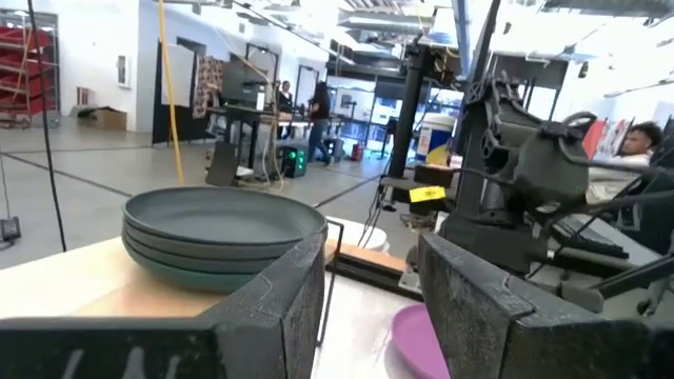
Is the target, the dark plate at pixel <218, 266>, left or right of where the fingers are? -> Left.
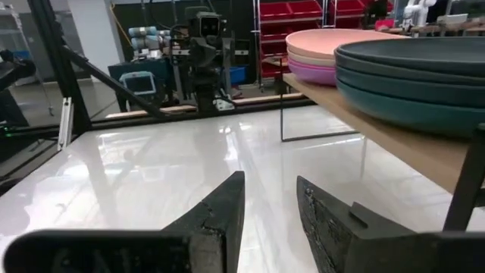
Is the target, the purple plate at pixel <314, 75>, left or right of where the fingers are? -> Right.
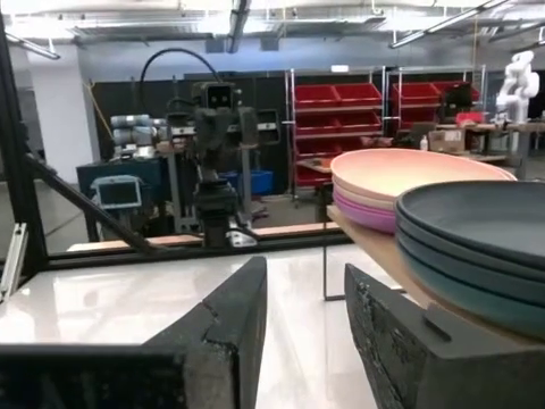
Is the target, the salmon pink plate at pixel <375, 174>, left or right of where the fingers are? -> Right.
